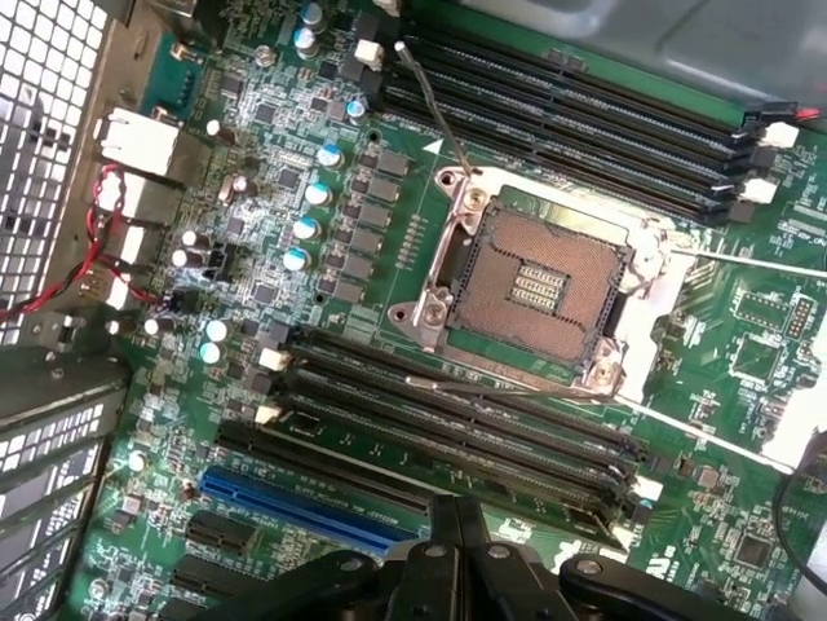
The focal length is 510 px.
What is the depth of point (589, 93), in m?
0.192
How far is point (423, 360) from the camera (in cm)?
20.4
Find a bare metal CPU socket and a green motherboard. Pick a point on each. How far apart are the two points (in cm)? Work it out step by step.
Bare metal CPU socket: pixel (540, 281), depth ≈ 20.1 cm
Green motherboard: pixel (742, 337), depth ≈ 20.1 cm
Gap across the image ≈ 8.4 cm
Depth gap = 20.1 − 20.1 = 0.0 cm
Distance = √(gap across the image² + depth gap²) = √(8.4² + 0.0²) = 8.4 cm
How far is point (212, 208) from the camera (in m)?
0.202
